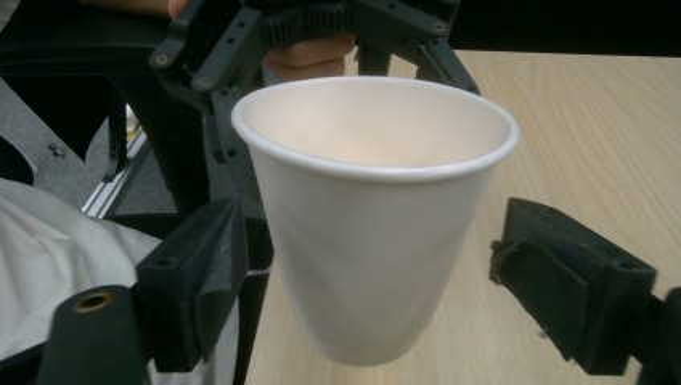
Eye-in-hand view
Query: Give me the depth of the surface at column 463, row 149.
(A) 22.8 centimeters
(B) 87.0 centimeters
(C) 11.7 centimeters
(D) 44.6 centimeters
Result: (C) 11.7 centimeters
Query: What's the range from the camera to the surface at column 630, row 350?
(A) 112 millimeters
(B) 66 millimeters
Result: (B) 66 millimeters
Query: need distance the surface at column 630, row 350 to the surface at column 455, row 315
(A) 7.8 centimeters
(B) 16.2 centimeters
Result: (B) 16.2 centimeters
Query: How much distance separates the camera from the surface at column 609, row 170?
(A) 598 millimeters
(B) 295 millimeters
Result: (B) 295 millimeters
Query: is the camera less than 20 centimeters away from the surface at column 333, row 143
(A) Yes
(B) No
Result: (A) Yes
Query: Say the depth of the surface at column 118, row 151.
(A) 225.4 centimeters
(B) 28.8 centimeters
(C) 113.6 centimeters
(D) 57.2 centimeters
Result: (C) 113.6 centimeters
